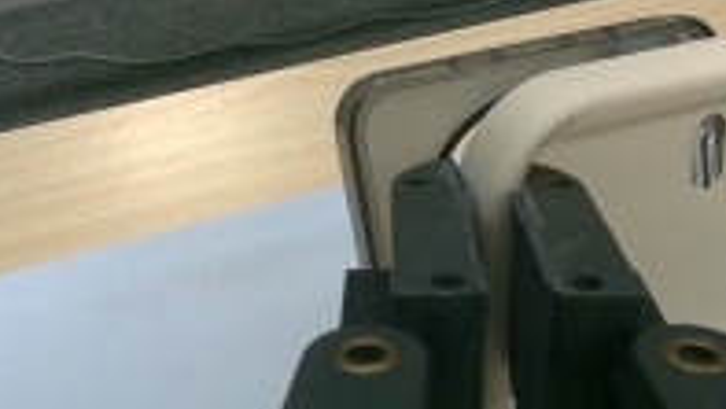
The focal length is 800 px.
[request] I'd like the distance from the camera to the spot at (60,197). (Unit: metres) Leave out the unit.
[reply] 0.333
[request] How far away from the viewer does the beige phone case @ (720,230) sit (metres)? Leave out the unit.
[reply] 0.121
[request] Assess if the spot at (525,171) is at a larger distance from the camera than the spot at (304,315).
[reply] No
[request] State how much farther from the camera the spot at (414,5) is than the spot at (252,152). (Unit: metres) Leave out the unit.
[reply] 1.167
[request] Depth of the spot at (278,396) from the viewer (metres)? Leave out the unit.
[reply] 0.252
